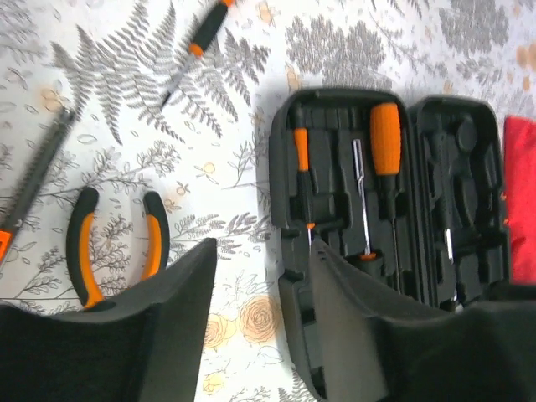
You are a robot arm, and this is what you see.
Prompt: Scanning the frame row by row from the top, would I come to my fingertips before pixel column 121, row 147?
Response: No.

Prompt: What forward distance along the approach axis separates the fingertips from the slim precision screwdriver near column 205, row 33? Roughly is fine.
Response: 166 millimetres.

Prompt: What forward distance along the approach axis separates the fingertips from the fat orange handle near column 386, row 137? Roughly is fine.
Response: 148 millimetres.

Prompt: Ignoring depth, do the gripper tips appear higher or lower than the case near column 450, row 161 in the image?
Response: Lower.

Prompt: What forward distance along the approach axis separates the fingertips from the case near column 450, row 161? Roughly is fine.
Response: 179 millimetres.

